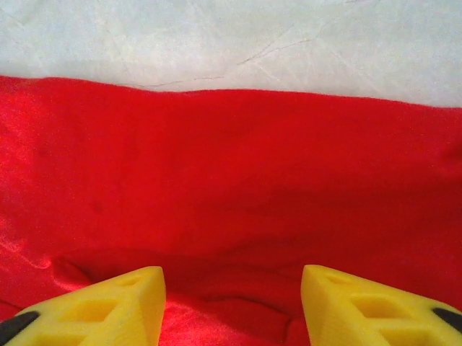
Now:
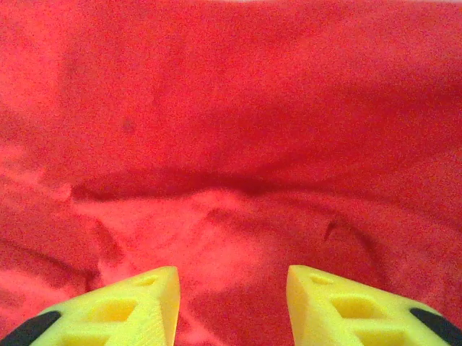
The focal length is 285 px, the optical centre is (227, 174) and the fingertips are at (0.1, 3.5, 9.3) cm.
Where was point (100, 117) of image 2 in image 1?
[70, 195]
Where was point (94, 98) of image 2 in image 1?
[63, 178]
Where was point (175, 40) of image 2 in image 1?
[133, 128]
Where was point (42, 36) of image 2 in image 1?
[12, 122]
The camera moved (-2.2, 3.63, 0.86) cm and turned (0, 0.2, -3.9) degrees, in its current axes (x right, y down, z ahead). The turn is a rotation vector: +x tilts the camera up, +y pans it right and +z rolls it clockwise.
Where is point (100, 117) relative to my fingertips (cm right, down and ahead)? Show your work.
Match in image 1: (70, 195)
Lens distortion: small
With the camera's turn undone = (70, 195) rotated by (0, -0.2, 3.9) degrees = (68, 184)
Shift in y = 184 - 117 = 67 px
Pixels from centre = 184 - 174 = 10 px
Depth = (focal length * move down - pixels from centre * move ahead) / shift = (285 * 3.63 - 10 * 0.86) / 67 = (1034.55 - 8.6) / 67 = 1025.95 / 67 = 15.3 cm
Right of the camera = (x - centre x) * depth / focal length = (100 - 227) * 15.3 / 285 = -6.8 cm
Down from the camera = (y - centre y) * depth / focal length = (117 - 174) * 15.3 / 285 = -3.1 cm
From the fingertips = (right, down, depth) - fingertips = (-6.8, -3.1, 15.3) - (0.1, 3.5, 9.3) = (-6.9, -6.6, 6.0) cm
Between the fingers? no
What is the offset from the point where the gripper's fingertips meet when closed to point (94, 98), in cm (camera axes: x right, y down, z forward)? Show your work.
Match in image 1: (63, 178)
Lens distortion: small
With the camera's turn undone = (63, 178) rotated by (0, -0.2, 3.9) degrees = (62, 167)
Shift in y = 167 - 98 = 69 px
Pixels from centre = 167 - 174 = -7 px
Depth = (focal length * move down - pixels from centre * move ahead) / shift = (285 * 3.63 - (-7) * 0.86) / 69 = (1034.55 - (-6.02)) / 69 = 1040.57 / 69 = 15.1 cm
Right of the camera = (x - centre x) * depth / focal length = (94 - 227) * 15.1 / 285 = -7.0 cm
Down from the camera = (y - centre y) * depth / focal length = (98 - 174) * 15.1 / 285 = -4.0 cm
From the fingertips = (right, down, depth) - fingertips = (-7.0, -4.0, 15.1) - (0.1, 3.5, 9.3) = (-7.1, -7.5, 5.8) cm
Between the fingers? no
